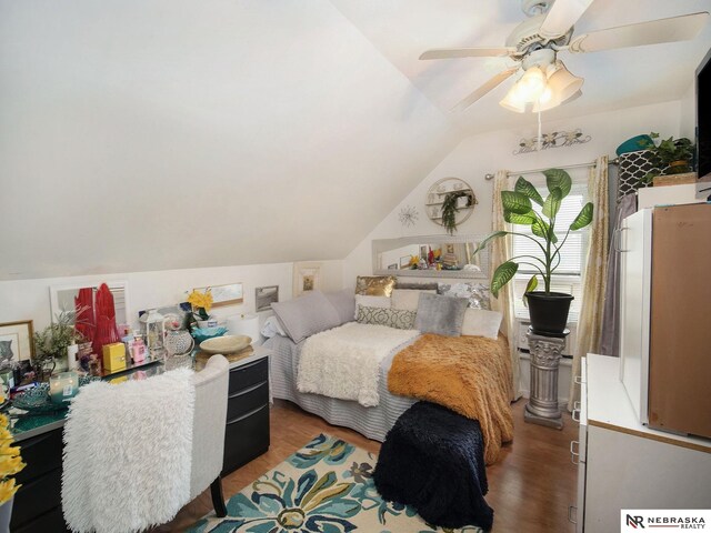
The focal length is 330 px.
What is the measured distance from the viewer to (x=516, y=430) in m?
2.65

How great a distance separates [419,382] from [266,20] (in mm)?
2147

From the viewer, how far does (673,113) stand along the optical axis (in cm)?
257

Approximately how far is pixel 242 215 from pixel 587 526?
2476 mm

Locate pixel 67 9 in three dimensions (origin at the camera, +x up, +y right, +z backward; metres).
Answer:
(0.82, -0.91, -1.04)

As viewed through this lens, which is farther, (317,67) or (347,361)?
(347,361)

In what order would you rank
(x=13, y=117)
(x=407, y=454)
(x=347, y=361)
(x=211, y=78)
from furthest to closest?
(x=347, y=361)
(x=407, y=454)
(x=211, y=78)
(x=13, y=117)

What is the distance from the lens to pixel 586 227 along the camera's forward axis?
2887 millimetres

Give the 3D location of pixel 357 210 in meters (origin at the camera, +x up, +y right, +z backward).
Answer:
(0.58, 0.02, -3.38)

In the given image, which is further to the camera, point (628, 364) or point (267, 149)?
point (267, 149)

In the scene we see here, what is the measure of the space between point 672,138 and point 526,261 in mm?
1372

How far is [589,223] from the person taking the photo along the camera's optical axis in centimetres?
270

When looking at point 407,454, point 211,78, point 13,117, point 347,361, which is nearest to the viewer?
point 13,117

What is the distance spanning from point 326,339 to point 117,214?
1724 mm

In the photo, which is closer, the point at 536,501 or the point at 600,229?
the point at 536,501

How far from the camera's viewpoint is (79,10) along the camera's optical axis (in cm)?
105

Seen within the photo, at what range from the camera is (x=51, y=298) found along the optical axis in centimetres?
188

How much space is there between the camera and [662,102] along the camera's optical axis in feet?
8.54

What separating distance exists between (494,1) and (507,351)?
8.24 ft

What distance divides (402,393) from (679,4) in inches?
97.2

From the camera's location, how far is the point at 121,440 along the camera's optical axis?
3.93ft

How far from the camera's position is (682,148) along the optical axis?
2201 millimetres

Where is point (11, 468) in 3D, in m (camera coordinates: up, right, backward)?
(-0.41, -0.69, -0.66)
